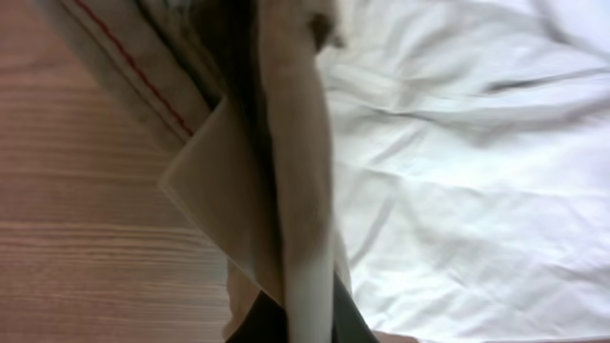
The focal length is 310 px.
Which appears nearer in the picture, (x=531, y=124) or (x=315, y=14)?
(x=315, y=14)

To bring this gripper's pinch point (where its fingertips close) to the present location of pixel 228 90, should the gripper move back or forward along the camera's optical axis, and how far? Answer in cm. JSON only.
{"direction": "forward", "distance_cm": 12.6}

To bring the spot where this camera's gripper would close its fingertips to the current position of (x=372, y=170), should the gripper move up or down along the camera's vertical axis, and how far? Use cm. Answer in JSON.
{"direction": "up", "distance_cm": 3.6}

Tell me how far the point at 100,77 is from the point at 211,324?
0.750 feet

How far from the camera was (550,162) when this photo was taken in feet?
0.841

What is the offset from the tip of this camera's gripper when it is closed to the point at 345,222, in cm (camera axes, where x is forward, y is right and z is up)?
(16.2, 3.3, -0.8)

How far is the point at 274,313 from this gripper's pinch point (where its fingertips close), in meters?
0.031

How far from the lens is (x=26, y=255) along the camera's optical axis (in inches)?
9.96

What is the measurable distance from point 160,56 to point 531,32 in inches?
10.48

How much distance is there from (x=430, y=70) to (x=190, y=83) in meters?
0.174

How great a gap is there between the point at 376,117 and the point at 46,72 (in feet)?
0.772

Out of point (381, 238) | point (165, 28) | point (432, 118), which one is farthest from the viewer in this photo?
point (381, 238)

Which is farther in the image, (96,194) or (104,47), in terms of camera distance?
(96,194)

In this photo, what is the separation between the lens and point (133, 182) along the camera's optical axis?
23.9cm

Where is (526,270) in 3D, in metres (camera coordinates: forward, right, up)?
(0.292, 0.209, -0.093)

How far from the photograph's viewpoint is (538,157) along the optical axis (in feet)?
0.835

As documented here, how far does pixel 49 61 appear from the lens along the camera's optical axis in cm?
20.9

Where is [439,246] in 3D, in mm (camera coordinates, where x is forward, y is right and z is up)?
(277, 119, -66)

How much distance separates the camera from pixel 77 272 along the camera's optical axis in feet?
0.857

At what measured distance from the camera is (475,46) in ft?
0.736

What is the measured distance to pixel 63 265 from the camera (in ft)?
0.846

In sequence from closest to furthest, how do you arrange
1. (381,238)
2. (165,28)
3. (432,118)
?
(165,28) → (432,118) → (381,238)

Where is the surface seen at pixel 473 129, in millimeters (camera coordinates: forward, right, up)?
(245, 132, 35)

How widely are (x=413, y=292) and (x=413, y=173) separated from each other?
116 mm

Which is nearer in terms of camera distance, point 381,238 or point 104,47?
point 104,47

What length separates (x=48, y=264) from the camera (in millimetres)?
257

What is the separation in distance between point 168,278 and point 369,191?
0.190m
